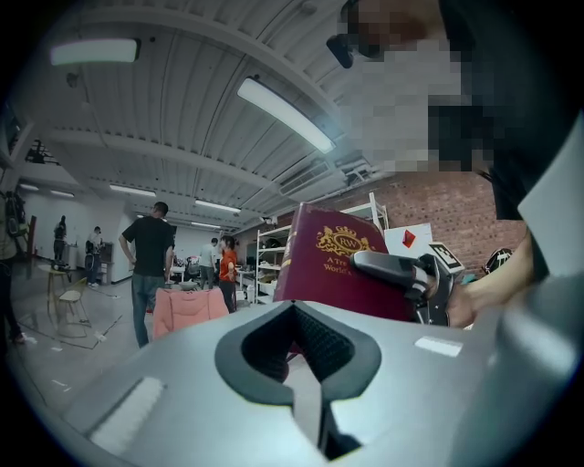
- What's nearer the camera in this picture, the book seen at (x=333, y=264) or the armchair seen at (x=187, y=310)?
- the book
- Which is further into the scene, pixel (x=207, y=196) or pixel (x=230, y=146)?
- pixel (x=207, y=196)
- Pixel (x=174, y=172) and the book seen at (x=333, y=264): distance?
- 3.69 m
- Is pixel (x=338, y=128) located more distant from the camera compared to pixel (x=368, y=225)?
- yes
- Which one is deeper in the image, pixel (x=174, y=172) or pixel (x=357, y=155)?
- pixel (x=174, y=172)
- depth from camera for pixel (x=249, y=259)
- 4.62 m
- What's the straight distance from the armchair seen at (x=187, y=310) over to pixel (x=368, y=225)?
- 1.50 m
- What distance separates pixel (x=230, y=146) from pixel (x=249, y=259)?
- 3.61 m
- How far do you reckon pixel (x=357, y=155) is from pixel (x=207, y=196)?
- 3.95 m
